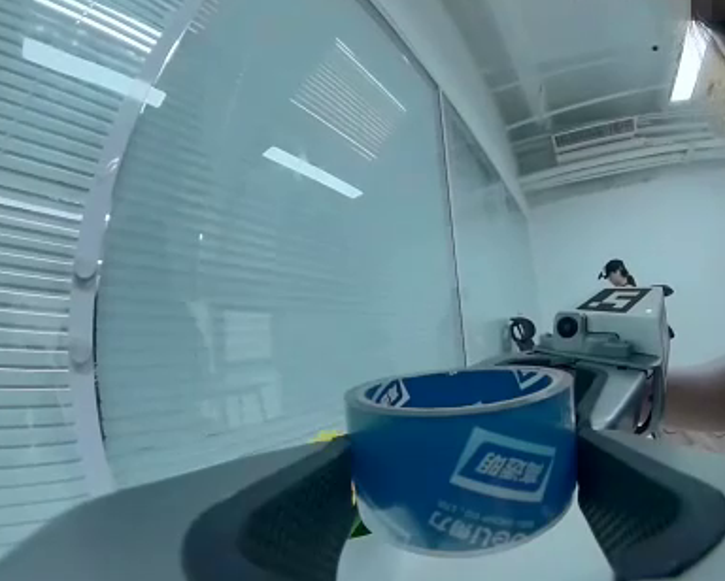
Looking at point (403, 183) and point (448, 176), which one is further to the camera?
point (448, 176)

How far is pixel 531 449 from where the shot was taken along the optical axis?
0.190ft

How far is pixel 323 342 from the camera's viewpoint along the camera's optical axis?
0.61m

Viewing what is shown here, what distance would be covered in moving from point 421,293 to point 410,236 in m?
0.19

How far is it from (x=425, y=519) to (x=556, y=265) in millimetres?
3294

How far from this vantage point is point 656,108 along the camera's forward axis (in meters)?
1.68

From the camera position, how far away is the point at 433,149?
3.727 ft

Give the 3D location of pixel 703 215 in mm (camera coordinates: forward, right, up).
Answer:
(1588, 3586, 874)

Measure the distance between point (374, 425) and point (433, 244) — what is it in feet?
3.26

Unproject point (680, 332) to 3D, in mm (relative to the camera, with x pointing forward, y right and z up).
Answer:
(1685, 3133, -467)

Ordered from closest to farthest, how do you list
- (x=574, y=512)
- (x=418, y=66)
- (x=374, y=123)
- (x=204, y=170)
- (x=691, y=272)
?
1. (x=574, y=512)
2. (x=204, y=170)
3. (x=374, y=123)
4. (x=418, y=66)
5. (x=691, y=272)

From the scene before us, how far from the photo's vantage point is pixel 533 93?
207.3cm

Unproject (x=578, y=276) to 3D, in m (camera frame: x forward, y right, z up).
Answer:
(2.436, 2.266, 0.157)

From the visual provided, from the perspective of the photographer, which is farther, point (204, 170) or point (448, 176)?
point (448, 176)

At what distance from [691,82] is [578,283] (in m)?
2.25

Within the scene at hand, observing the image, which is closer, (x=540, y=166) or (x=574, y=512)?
(x=574, y=512)

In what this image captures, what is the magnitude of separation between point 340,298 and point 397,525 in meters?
0.60

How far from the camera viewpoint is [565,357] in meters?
0.18

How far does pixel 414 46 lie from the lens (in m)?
1.10

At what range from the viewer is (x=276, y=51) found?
59.0 cm

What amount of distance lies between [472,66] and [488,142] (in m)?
0.81

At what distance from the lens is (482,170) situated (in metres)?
1.66

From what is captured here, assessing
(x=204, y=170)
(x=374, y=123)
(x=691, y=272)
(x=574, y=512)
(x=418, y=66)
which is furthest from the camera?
(x=691, y=272)
